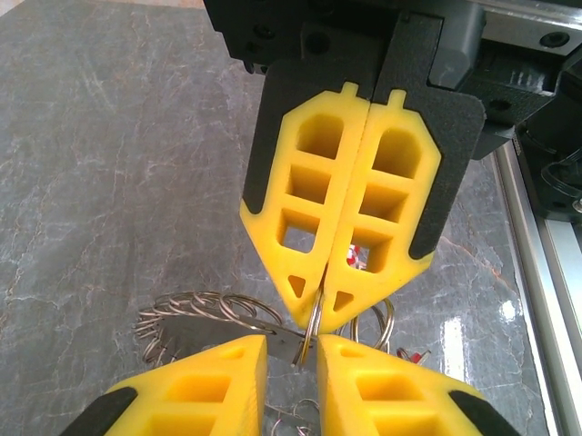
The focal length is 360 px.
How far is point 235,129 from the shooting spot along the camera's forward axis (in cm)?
38.7

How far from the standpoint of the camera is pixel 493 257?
0.945 ft

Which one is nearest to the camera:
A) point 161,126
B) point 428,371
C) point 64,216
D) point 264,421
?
point 428,371

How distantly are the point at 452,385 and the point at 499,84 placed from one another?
84 mm

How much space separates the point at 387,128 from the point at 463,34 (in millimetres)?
25

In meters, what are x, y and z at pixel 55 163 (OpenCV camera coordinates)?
(-0.232, -0.055, 0.357)

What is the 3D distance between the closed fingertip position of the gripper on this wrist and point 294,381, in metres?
0.157

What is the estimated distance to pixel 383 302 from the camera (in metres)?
0.263

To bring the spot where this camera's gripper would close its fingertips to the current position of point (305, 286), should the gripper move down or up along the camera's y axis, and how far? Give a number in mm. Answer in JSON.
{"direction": "up", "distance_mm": 17}

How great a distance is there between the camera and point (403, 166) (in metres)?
0.092

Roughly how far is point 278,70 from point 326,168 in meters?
0.026

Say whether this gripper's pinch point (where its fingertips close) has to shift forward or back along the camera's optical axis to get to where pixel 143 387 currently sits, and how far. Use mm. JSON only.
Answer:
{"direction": "back", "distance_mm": 28}

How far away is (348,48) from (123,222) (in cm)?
28.1

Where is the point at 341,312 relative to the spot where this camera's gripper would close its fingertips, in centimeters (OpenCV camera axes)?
(1.3, -1.0, 0.0)

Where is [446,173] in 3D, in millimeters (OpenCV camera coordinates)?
(37, -11, 83)

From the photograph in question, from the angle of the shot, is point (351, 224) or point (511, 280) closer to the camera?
point (351, 224)

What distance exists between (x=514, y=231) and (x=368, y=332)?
0.532 ft

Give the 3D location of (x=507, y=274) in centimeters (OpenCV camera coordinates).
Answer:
(17.4, 4.4, 27.8)

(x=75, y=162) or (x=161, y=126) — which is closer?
(x=75, y=162)

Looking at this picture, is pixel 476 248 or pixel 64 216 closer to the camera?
pixel 476 248

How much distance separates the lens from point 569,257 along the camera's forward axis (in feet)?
0.947

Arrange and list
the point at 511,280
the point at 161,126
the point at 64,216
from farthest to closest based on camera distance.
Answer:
1. the point at 161,126
2. the point at 64,216
3. the point at 511,280

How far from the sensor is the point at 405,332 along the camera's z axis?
0.252 metres

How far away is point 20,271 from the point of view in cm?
28.4

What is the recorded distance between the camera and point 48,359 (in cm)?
24.2

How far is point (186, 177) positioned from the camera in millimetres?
343
